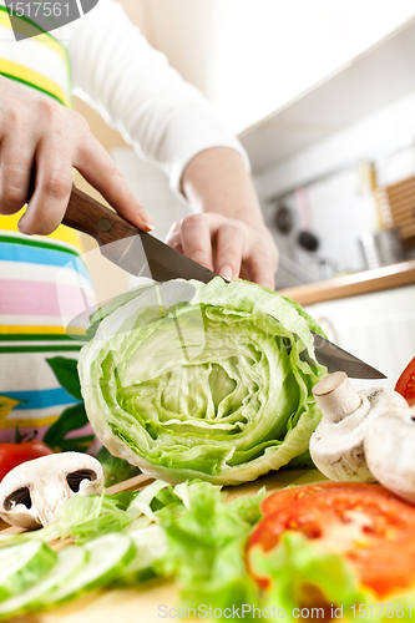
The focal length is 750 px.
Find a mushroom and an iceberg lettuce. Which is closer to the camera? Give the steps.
Mushroom: pixel (347, 426), depth ≈ 38.7 cm
Iceberg lettuce: pixel (201, 380), depth ≈ 45.4 cm
Depths: 38.7 < 45.4
Answer: mushroom
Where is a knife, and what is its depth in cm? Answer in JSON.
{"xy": [172, 267], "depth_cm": 48.6}
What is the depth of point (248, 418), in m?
0.447
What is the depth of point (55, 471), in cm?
43.1
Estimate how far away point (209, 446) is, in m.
0.439
